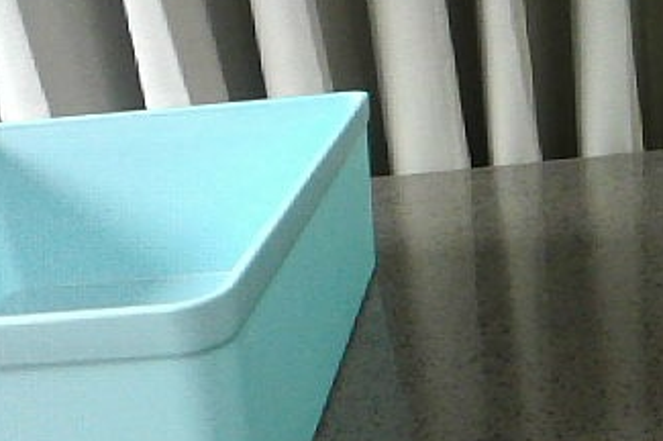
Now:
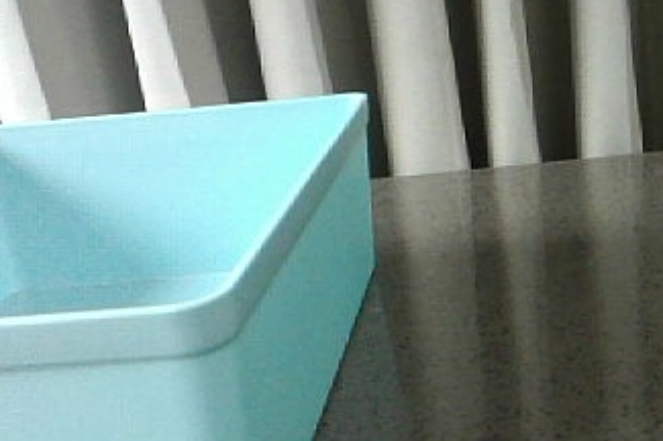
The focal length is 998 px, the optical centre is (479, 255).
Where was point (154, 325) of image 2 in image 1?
[153, 324]
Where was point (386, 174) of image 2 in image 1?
[387, 173]
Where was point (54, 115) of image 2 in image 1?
[54, 113]
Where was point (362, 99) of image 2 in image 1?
[362, 97]
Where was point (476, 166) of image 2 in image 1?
[476, 164]
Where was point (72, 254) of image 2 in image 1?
[72, 252]
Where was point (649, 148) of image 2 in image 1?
[650, 146]
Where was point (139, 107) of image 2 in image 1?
[140, 105]
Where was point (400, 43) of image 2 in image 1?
[401, 42]
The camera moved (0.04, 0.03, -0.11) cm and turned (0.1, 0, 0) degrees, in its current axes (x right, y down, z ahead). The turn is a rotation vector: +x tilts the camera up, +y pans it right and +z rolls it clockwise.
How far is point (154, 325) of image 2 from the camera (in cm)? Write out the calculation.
Match in image 1: (153, 324)
Lens distortion: small
With the camera's turn undone = (153, 324) rotated by (-0.1, 0, 0) degrees = (153, 326)
Disparity in x = 153 - 154 = -1 px, too small to triangulate
Depth by eye ≈ 28.0 cm
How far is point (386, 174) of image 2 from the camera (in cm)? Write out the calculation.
Match in image 1: (387, 173)
Lens distortion: small
With the camera's turn undone = (387, 173) rotated by (-0.1, 0, 0) degrees = (387, 175)
Disparity in x = 387 - 386 = 1 px, too small to triangulate
Depth by eye ≈ 82.0 cm
